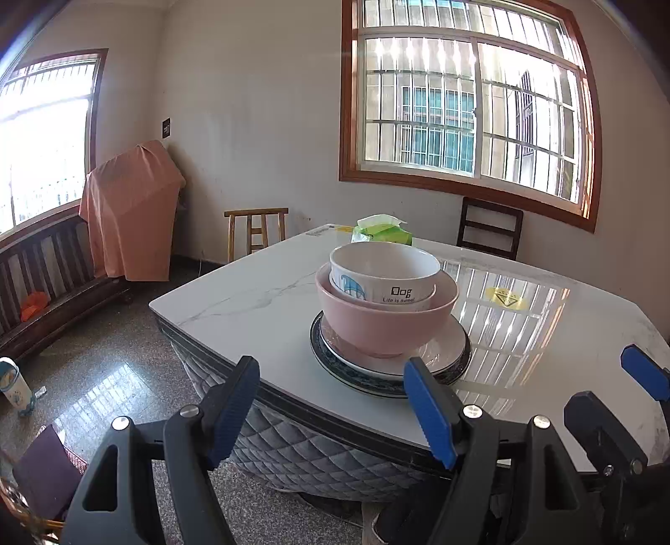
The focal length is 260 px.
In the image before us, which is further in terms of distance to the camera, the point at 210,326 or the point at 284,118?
the point at 284,118

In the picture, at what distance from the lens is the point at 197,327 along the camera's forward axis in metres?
0.349

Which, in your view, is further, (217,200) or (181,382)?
(217,200)

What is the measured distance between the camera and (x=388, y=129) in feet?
4.352

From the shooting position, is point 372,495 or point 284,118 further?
point 284,118

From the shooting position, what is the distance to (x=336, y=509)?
22.88 inches

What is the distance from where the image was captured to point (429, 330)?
220 mm

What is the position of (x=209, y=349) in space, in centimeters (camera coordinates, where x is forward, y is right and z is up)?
(31.1, -16.2, -8.1)

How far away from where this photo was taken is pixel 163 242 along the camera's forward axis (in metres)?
1.778

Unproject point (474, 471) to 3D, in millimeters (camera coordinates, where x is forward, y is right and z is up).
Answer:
(45, 36, -45)

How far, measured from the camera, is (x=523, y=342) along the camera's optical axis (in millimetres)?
314

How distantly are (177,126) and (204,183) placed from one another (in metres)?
0.747

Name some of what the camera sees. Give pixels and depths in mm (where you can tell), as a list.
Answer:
- wooden stool (256, 229): 1527 mm
- pink bowl (385, 323): 207 mm
- white plate (444, 348): 256 mm
- white bowl (383, 273)
- dark chair (490, 229): 1106 mm
- marble table (251, 302): 419 mm

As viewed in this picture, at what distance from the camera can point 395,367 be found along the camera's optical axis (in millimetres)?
243

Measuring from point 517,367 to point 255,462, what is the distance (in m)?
0.613

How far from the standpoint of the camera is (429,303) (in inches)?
9.47

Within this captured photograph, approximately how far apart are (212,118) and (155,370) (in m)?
1.838

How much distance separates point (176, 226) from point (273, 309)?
2.365 metres
